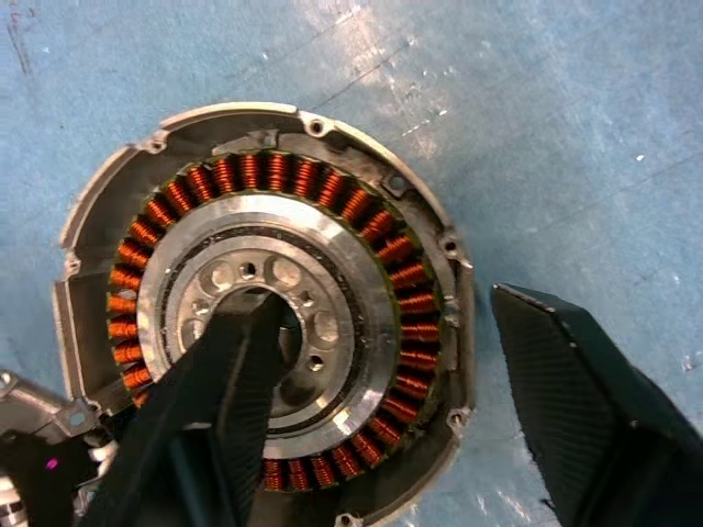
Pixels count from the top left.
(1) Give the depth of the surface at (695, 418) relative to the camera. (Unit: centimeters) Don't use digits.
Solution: ten centimetres
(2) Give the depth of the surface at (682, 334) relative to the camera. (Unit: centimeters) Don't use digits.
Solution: ten centimetres
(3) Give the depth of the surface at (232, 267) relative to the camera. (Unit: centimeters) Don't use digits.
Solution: ten centimetres
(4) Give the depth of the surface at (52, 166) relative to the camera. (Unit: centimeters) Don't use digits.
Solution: thirteen centimetres
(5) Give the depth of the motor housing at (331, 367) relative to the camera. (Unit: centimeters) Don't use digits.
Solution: ten centimetres
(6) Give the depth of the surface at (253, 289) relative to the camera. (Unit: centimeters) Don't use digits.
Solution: ten centimetres
